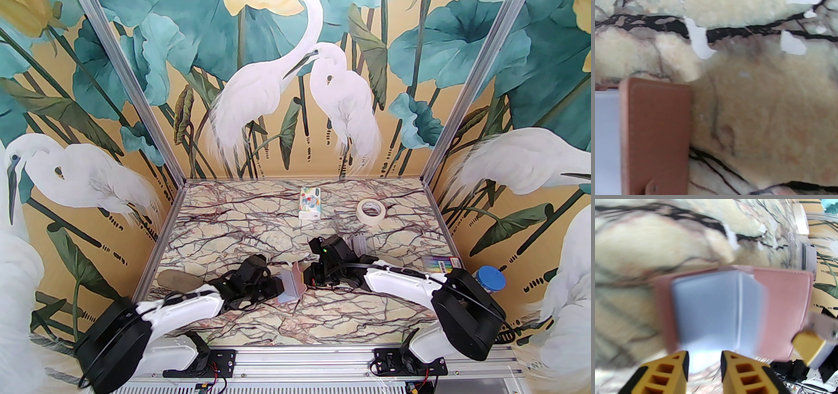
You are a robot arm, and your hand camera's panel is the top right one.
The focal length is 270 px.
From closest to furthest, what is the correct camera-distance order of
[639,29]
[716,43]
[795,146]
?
1. [795,146]
2. [716,43]
3. [639,29]

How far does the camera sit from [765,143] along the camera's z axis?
13.9 cm

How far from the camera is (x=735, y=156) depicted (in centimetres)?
14.7

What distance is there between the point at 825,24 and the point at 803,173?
7.6cm

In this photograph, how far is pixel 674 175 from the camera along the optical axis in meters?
0.14

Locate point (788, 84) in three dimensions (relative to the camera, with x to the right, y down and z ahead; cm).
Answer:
(3.8, -0.7, 13.5)

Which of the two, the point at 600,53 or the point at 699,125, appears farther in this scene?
the point at 600,53

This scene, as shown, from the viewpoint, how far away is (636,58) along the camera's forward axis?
0.18 meters

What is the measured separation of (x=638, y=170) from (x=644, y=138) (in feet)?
0.05

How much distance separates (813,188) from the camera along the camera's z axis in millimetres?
126

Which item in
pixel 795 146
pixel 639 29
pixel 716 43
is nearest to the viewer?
pixel 795 146

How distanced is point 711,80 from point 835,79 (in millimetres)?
72

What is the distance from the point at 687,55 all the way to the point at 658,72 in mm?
24

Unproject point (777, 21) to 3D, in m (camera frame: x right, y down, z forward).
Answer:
(0.035, -0.040, 0.137)

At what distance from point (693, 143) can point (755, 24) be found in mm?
78

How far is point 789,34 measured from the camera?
5.29 inches

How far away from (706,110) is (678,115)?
19 millimetres

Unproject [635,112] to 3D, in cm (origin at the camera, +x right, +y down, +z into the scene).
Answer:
(-3.6, 0.6, 11.3)

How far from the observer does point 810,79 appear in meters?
0.13

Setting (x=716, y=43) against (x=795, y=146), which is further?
(x=716, y=43)

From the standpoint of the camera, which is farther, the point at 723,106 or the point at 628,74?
the point at 628,74

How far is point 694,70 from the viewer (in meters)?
0.16

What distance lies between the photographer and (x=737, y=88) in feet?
0.48
